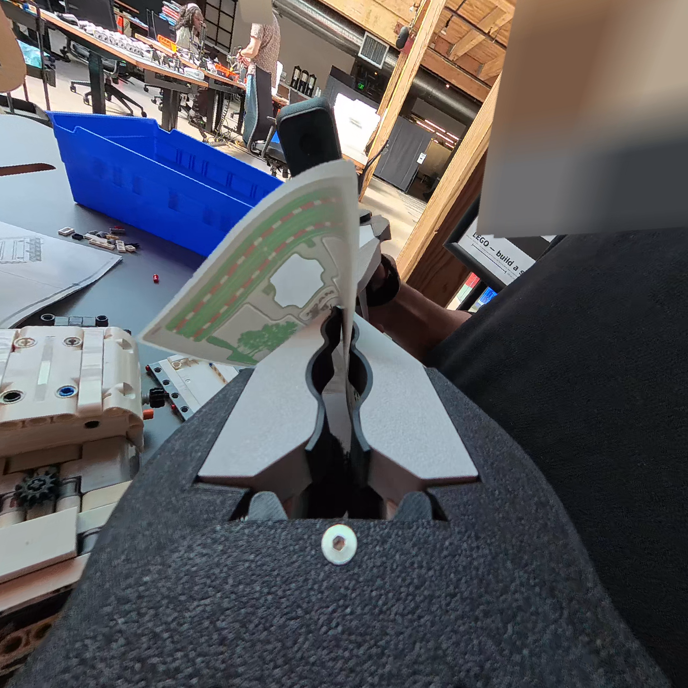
**Question:** Which is the far one, the white sticker sheet at pixel (260, 268) or the blue bin at pixel (156, 178)?
[a] the blue bin
[b] the white sticker sheet
**Answer:** a

**Question:** Measure how much further back the instruction sheet at pixel (44, 268) is relative to point (179, 471).
[a] 468 millimetres
[b] 225 millimetres
[c] 975 millimetres
[d] 108 millimetres
**Answer:** b

**Question:** If I'm looking through this camera, how far away is point (618, 323)?
[a] 272 millimetres
[b] 187 millimetres
**Answer:** b

